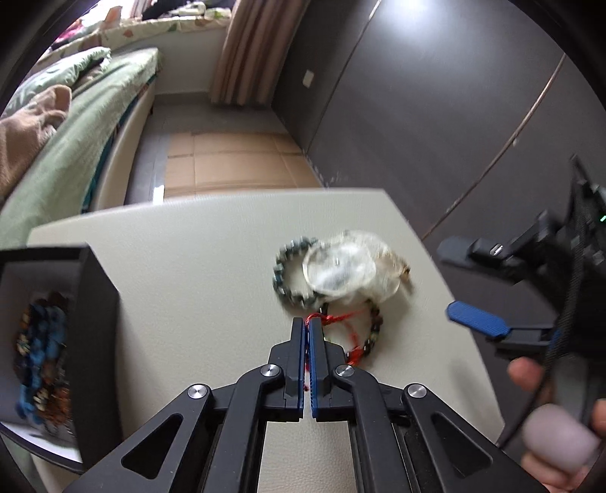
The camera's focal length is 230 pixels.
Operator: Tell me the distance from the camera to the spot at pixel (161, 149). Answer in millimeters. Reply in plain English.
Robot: I'd estimate 835 mm.
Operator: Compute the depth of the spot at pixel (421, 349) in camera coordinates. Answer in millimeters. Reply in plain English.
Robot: It's roughly 181 mm from the lens.
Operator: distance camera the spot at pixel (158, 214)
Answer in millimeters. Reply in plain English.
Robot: Depth: 170 mm.
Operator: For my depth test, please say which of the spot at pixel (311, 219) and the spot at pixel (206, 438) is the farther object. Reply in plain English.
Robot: The spot at pixel (311, 219).
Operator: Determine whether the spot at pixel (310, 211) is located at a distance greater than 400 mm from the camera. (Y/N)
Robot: N
